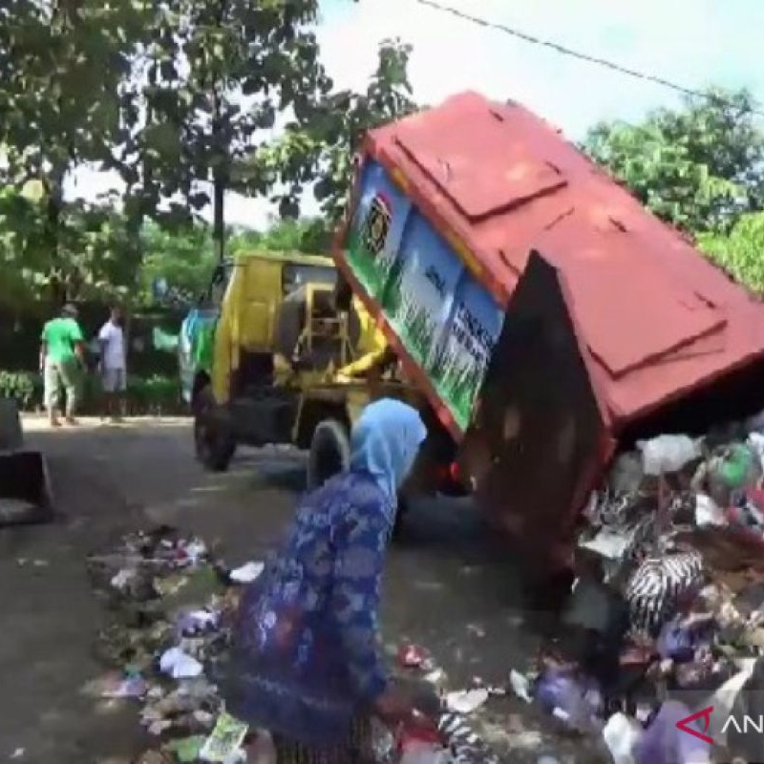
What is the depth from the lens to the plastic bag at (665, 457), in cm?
534.0
